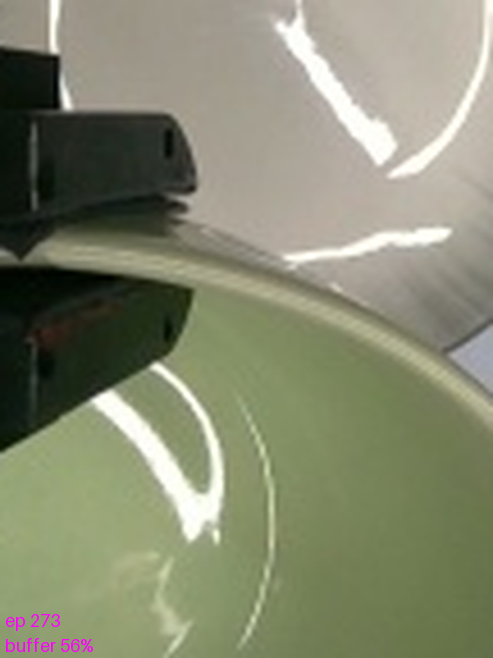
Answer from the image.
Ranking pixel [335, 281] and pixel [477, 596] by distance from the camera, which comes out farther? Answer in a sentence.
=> Checking pixel [335, 281] against pixel [477, 596], the farther from the camera turns out to be pixel [335, 281].
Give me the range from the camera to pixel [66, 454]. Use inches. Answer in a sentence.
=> From the viewpoint of this photo, pixel [66, 454] is 6.5 inches away.
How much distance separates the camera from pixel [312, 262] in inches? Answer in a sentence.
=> The photo places pixel [312, 262] at a depth of 10.4 inches.
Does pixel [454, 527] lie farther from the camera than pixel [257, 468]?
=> No.
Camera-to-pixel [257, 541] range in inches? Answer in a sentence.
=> The camera sees pixel [257, 541] at a depth of 6.8 inches.
